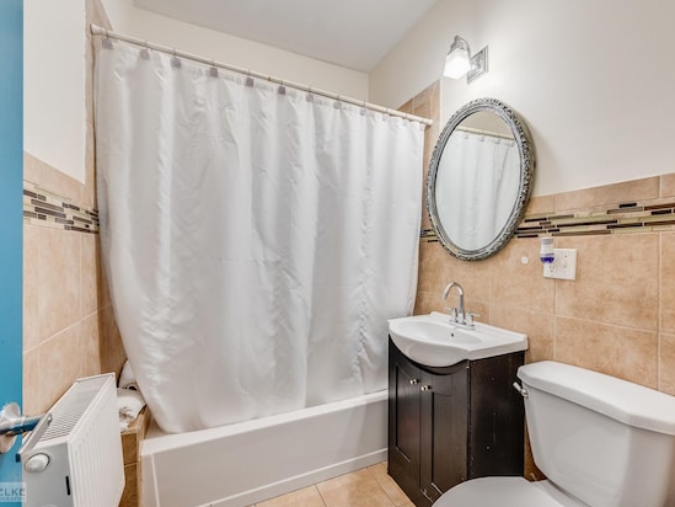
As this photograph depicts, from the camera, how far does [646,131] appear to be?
956 mm

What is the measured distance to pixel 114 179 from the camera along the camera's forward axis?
4.19 feet

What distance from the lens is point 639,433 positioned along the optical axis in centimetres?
78

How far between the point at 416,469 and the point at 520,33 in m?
1.99

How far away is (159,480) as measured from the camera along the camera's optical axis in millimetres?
1315

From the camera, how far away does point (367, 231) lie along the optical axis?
70.1 inches

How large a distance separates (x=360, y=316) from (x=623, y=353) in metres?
1.12

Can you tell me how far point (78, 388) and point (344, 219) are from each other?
4.13 feet

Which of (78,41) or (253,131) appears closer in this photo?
(78,41)

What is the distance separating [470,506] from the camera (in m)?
0.90

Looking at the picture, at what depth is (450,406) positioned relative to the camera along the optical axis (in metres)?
1.23

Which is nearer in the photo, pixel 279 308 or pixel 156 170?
pixel 156 170

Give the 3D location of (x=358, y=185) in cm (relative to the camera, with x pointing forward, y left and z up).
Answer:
(174, -12, 38)

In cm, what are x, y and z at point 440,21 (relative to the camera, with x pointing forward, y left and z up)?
(177, -59, 132)

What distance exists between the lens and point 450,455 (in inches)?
48.2

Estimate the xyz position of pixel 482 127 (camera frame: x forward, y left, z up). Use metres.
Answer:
(1.53, -0.72, 0.62)

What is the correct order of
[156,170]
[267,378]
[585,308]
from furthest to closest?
1. [267,378]
2. [156,170]
3. [585,308]

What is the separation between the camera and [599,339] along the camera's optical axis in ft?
3.46

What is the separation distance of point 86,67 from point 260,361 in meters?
1.39

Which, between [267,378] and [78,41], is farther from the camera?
[267,378]

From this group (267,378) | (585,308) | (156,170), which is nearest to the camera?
(585,308)

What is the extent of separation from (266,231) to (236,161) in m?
0.35

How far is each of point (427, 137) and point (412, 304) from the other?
3.40ft
